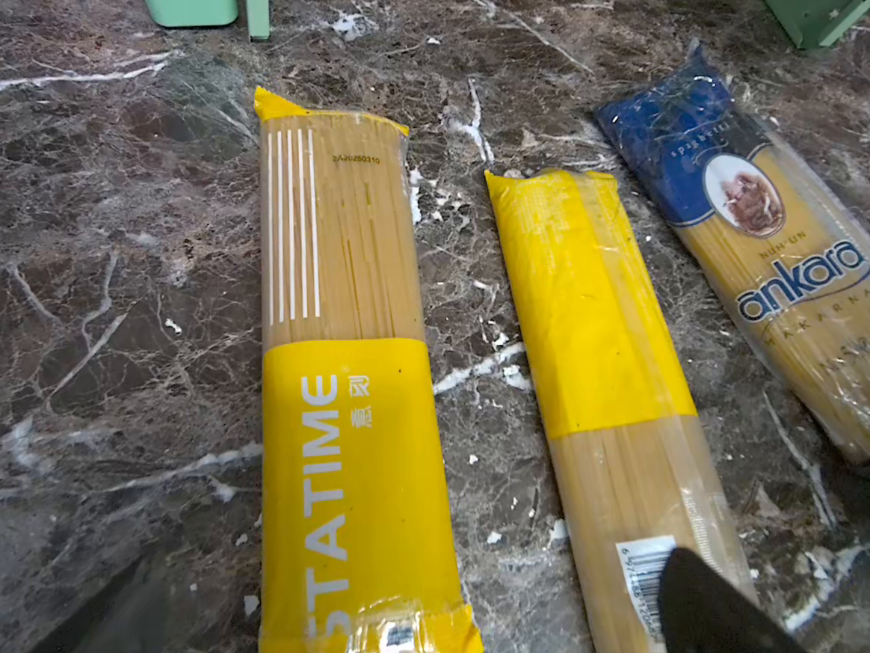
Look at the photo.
Please state the horizontal and vertical adjustment that aligns the gripper's axis with the plain yellow-banded packet near (368, 619).
The move is 1.4 centimeters left and 9.6 centimeters down.
Moving forward 10 centimeters along where it's aimed, does the hand stay short of the plain yellow-banded packet near (368, 619)?
nope
